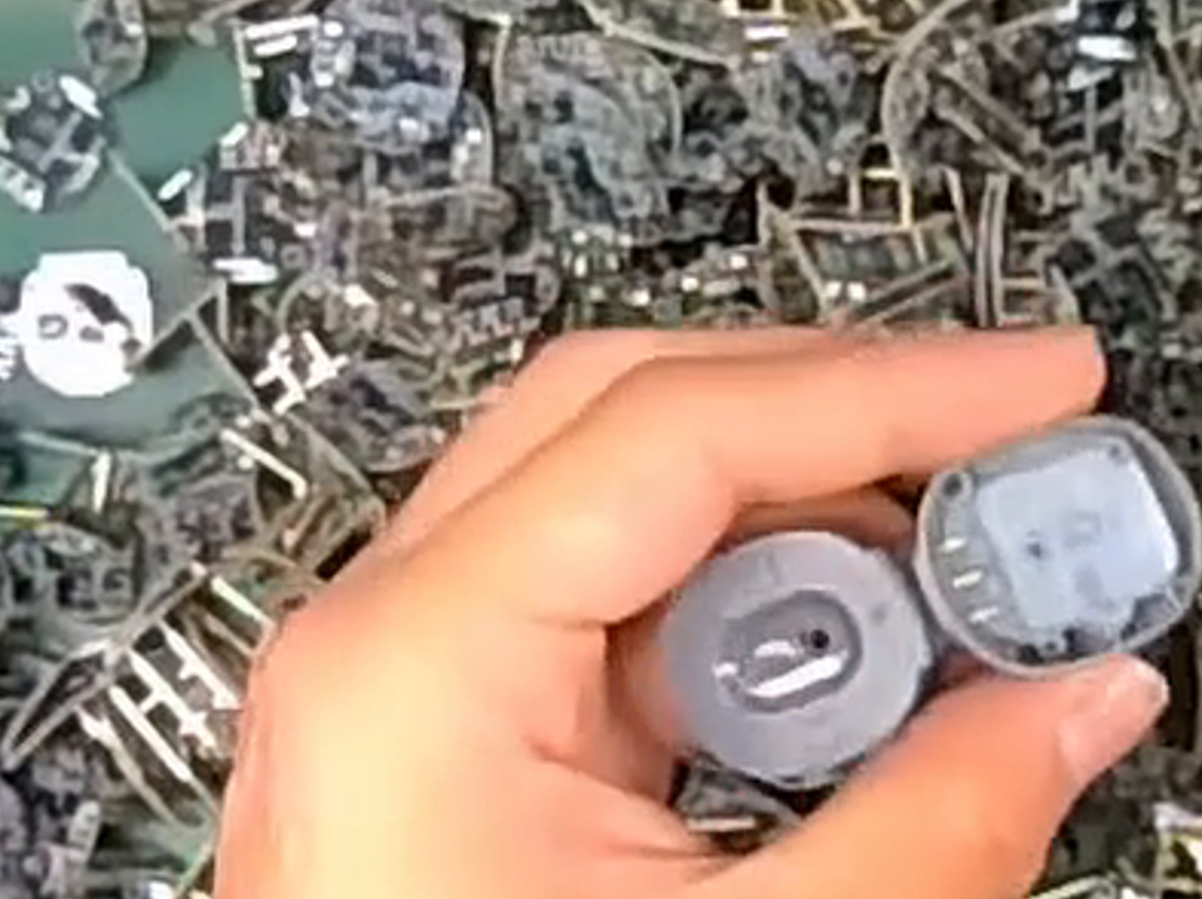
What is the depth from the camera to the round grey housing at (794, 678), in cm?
23.5
